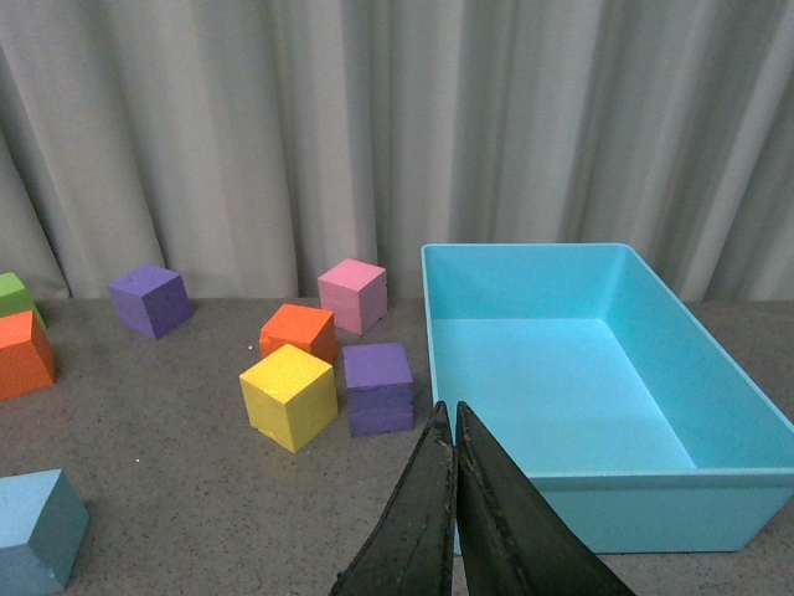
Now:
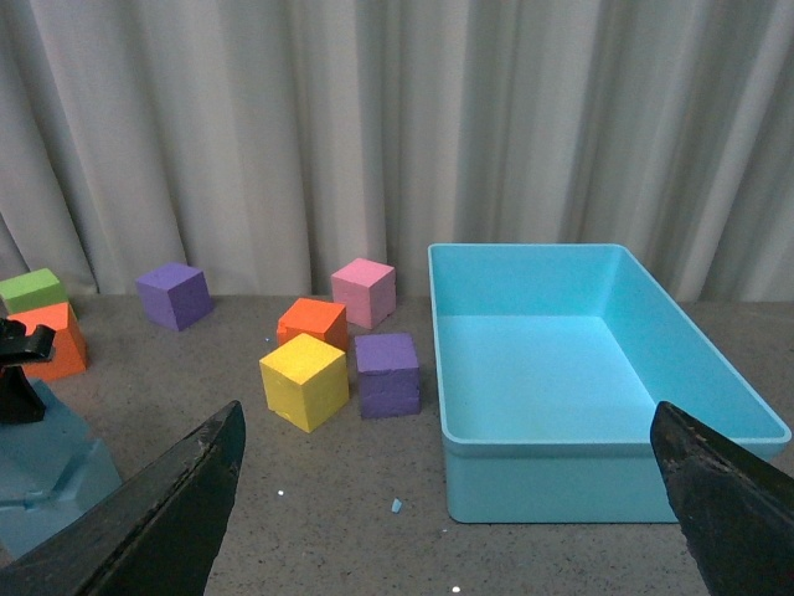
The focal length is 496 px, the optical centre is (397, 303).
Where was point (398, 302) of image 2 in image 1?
[390, 304]
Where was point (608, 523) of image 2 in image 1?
[619, 553]
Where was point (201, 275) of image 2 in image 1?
[179, 278]
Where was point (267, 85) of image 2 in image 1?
[246, 74]
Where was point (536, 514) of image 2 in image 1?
hidden
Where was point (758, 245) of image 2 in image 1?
[766, 242]
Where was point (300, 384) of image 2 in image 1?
[284, 403]
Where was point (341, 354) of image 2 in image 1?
[329, 368]
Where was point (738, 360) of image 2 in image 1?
[748, 365]
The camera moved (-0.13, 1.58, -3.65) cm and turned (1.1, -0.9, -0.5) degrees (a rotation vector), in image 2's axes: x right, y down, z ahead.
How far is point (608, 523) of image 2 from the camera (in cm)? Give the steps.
Same point in image 1: (619, 553)
Lens distortion: small
Without the rotation = (619, 553) rotated by (-1.1, 0.9, 0.5) degrees = (628, 569)
Disparity in y = 569 - 523 = 46 px
Pixels from centre = 569 - 303 = 266 px
Depth = (focal length · move down - pixels from centre · move ahead) / disparity = (496 · 1.58 - 266 · (-3.65)) / 46 = (783.68 - (-970.9)) / 46 = 1754.58 / 46 = 38.1 cm
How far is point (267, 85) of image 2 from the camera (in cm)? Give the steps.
Same point in image 1: (246, 74)
Lens distortion: small
Without the rotation = (246, 74) rotated by (-1.1, 0.9, 0.5) degrees = (258, 85)
Disparity in x = 258 - 267 = -9 px, too small to triangulate
Estimated depth ≈ 56.5 cm
